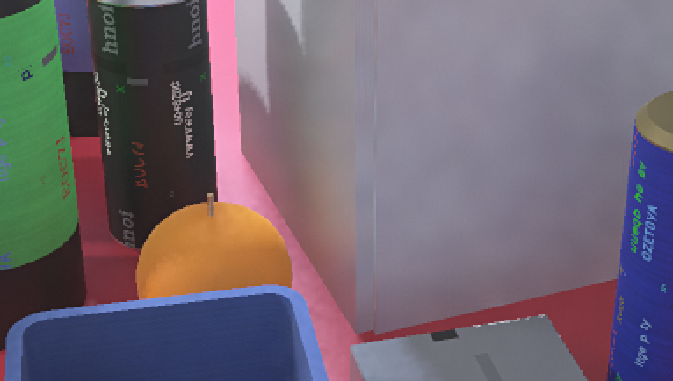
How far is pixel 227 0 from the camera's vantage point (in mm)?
943

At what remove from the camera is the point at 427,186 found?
22.62 inches

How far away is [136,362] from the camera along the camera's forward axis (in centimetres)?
51.6

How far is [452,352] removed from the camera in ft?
1.784

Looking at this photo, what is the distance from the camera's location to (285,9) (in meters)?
0.620

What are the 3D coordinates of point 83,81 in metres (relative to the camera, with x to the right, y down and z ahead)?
(-0.137, -0.059, 0.751)

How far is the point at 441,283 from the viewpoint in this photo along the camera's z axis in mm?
602

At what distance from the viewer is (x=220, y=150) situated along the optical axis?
754mm

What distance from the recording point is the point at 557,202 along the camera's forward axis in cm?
60.3

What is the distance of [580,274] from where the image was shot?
0.629m
